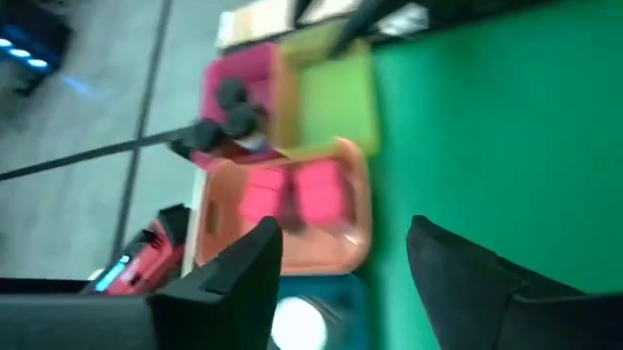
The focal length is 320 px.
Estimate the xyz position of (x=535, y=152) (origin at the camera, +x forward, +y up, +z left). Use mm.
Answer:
(341, 28, -242)

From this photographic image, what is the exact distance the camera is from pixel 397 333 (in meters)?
0.34

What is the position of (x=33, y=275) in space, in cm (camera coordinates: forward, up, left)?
(193.0, -60.8, 173.8)

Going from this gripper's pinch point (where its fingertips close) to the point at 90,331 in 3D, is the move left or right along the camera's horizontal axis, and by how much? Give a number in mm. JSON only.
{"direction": "left", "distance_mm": 36}

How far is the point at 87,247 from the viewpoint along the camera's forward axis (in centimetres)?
182.6

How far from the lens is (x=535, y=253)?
0.31m

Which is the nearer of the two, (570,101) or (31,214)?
(570,101)

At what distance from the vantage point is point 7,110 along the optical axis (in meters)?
2.72

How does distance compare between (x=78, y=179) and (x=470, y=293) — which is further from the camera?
(x=78, y=179)

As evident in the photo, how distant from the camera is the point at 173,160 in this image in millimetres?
1756

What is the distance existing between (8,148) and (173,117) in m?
1.81

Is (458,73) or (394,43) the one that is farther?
(394,43)

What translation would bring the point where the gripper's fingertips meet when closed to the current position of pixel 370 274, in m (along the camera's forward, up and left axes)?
(0.256, -0.094, -0.055)

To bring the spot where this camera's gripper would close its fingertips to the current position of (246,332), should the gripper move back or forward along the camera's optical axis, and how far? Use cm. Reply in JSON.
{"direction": "back", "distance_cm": 4.2}

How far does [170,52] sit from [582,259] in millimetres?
2382

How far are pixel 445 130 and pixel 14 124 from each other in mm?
3471

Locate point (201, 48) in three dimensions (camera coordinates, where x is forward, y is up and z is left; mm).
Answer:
(1995, 825, 723)

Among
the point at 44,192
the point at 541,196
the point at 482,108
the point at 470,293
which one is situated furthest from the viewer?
the point at 44,192

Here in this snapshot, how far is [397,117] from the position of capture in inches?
16.43

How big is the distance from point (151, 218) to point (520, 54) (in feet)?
5.82

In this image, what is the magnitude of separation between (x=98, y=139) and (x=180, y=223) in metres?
1.48

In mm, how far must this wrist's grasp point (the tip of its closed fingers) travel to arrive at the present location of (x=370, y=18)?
163

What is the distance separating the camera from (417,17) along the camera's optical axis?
42.9 centimetres

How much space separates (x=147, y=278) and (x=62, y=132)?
1921mm

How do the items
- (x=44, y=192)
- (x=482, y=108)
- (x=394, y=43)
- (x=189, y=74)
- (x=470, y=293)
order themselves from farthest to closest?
(x=44, y=192), (x=189, y=74), (x=394, y=43), (x=482, y=108), (x=470, y=293)

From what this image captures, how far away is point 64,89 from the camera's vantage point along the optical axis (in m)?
2.53

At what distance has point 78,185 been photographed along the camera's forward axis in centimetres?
204.0
